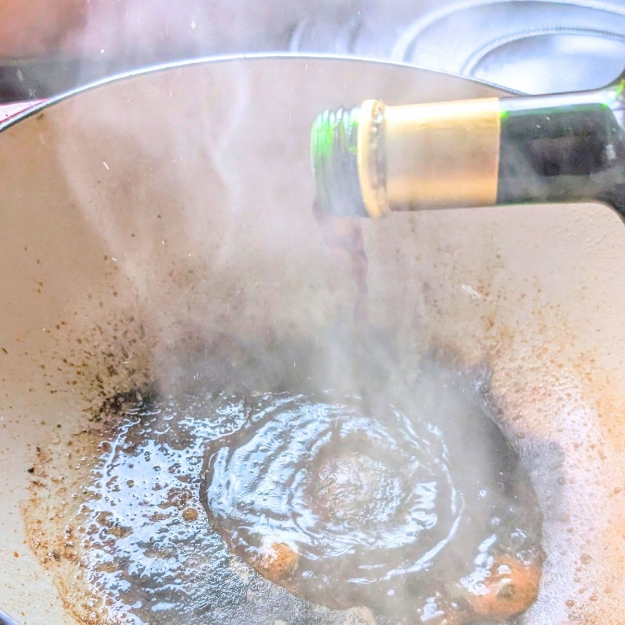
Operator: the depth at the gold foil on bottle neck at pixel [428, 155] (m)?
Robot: About 0.24 m from the camera.
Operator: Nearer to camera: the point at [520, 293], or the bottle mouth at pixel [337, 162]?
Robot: It looks like the bottle mouth at pixel [337, 162] is nearer.
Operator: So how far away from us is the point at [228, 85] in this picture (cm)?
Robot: 33 cm.
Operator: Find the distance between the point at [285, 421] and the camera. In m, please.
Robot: 0.36 m from the camera.
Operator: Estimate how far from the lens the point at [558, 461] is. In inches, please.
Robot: Roughly 13 in from the viewpoint.
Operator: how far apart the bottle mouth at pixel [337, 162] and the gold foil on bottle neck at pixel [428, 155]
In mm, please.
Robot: Roughly 26 mm.
